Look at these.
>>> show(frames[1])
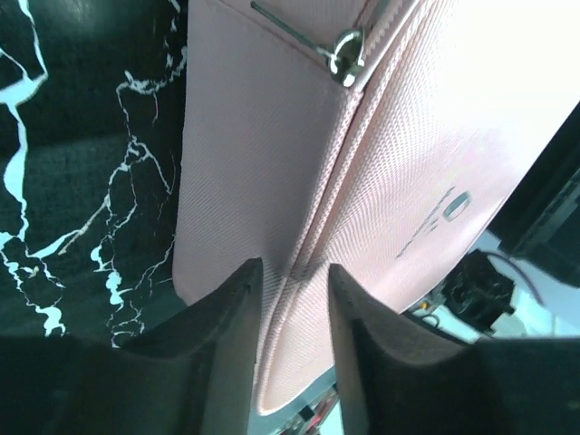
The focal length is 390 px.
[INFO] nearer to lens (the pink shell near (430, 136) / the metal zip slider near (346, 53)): metal zip slider
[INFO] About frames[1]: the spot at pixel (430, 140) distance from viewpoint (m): 0.144
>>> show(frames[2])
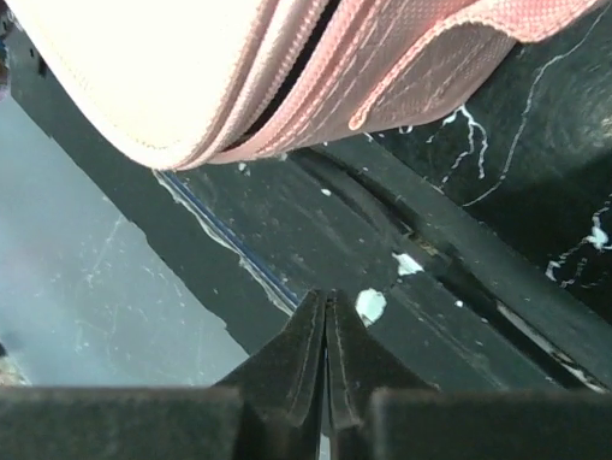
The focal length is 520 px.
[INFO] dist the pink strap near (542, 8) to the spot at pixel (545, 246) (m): 0.088
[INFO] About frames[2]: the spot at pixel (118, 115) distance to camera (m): 0.122
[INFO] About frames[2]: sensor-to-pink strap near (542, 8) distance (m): 0.094
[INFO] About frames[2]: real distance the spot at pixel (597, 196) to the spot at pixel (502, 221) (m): 0.031
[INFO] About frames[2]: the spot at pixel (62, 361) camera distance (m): 0.516
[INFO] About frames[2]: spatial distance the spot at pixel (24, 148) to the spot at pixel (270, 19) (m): 0.408
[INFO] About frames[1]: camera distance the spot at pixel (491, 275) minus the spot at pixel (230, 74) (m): 0.388
